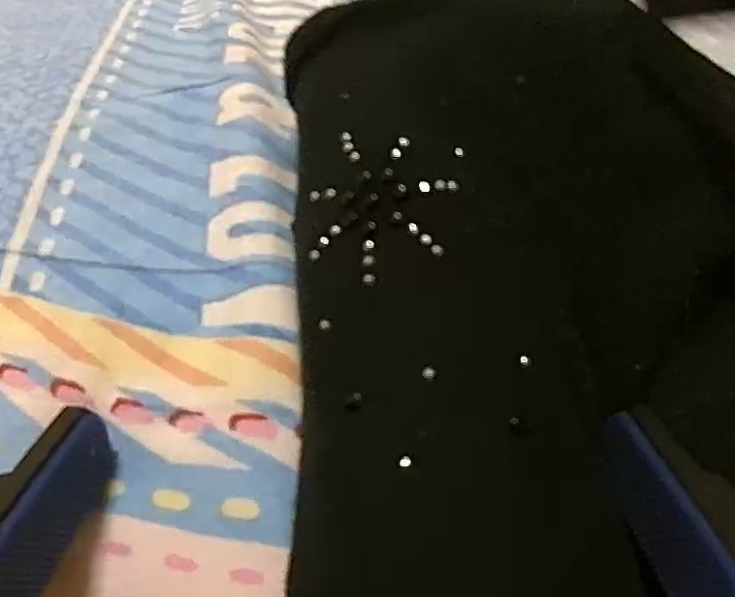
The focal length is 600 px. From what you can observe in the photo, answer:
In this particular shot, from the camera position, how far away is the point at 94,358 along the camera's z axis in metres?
0.121

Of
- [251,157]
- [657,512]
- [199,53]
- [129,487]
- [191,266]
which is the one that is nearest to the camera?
[657,512]

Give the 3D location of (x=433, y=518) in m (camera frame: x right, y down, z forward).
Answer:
(0.010, 0.034, 0.086)

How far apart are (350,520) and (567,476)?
0.036 metres

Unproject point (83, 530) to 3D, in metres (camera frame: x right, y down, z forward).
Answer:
(-0.053, 0.046, 0.098)

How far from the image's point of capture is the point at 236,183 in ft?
0.509

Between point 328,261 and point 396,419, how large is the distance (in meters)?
0.034

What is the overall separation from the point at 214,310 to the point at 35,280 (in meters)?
0.046

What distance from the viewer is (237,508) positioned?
108 mm

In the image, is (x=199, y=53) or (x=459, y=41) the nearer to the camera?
(x=459, y=41)

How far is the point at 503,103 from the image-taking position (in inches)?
4.81

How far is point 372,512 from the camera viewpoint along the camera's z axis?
3.44 inches

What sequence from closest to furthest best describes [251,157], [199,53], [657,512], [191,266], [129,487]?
[657,512]
[129,487]
[191,266]
[251,157]
[199,53]

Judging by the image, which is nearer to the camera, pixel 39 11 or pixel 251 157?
pixel 251 157

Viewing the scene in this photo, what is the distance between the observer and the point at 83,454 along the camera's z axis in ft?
0.319

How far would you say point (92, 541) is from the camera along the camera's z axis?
0.097 m

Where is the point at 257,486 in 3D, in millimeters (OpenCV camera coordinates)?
(-21, 37, 111)

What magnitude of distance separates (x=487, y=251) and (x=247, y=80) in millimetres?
119

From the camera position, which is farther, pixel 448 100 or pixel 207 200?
pixel 207 200

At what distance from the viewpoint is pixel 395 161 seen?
0.383 ft

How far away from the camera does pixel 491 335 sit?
0.102 meters

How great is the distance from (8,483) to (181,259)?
0.073 meters

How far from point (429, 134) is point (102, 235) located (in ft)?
0.280
